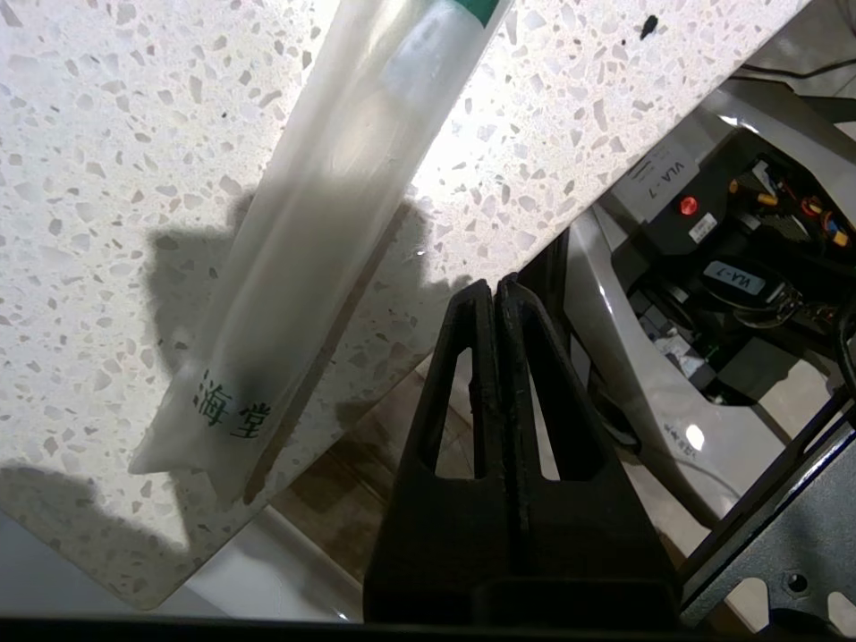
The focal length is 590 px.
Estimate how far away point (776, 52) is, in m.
1.09
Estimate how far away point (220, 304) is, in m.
0.15
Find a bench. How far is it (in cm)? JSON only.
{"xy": [6, 223], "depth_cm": 14.2}
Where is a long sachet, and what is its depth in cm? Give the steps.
Position in the image: (301, 241)
Edges: (252, 202), (369, 261)
Apparent size = √((369 − 252)² + (261 − 202)²) = 131 px
Actual size ≈ 3.2 cm
Distance from the camera = focal length × actual size / apparent size = 590 × 3.2 / 131 = 14.4 cm
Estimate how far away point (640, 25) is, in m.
0.15
